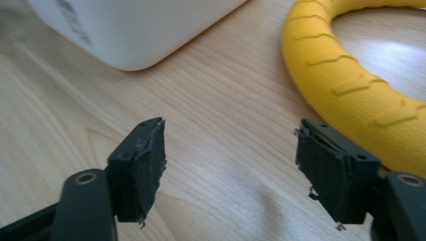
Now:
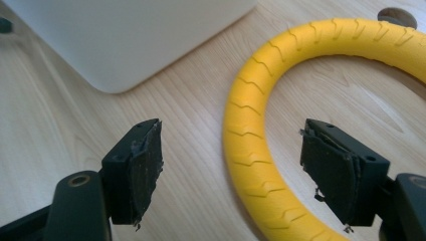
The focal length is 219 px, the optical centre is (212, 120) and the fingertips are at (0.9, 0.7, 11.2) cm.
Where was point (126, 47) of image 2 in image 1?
out of view
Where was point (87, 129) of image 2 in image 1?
[104, 117]
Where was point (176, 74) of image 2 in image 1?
[205, 47]
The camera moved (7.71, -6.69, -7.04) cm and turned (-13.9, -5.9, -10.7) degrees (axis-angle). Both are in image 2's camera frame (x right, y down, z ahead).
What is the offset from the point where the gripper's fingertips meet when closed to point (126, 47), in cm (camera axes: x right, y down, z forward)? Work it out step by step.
Match in image 1: out of view, so can't triangulate
Depth by eye ≈ 20.1 cm
Right of the camera = (x - centre x) * depth / focal length = (126 - 212) * 20.1 / 219 = -7.9 cm
Down from the camera = (y - centre y) * depth / focal length = (47 - 120) * 20.1 / 219 = -6.7 cm
Offset = (right, down, depth) - fingertips = (-7.9, -6.7, 20.1) - (0.9, 0.7, 11.2) = (-8.8, -7.4, 8.9) cm
If I closed now, would that point be between the fingertips? no
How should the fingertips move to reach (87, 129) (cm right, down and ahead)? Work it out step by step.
Match in image 1: (104, 117)
Lens distortion: small
Without the rotation = (104, 117) rotated by (13.9, 5.9, 10.7) degrees = (134, 46)
Shift in y = 46 - 129 = -83 px
Pixels from centre = 46 - 120 = -74 px
Depth = (focal length * move down - pixels from centre * move ahead) / shift = (219 * (-6.69) - (-74) * (-7.04)) / (-83) = (-1465.11 - 520.96) / (-83) = -1986.07 / (-83) = 23.9 cm
Right of the camera = (x - centre x) * depth / focal length = (87 - 212) * 23.9 / 219 = -13.6 cm
Down from the camera = (y - centre y) * depth / focal length = (129 - 120) * 23.9 / 219 = 1.0 cm
Offset = (right, down, depth) - fingertips = (-13.6, 1.0, 23.9) - (0.9, 0.7, 11.2) = (-14.5, 0.3, 12.7) cm
If I closed now, would that point be between the fingertips? no
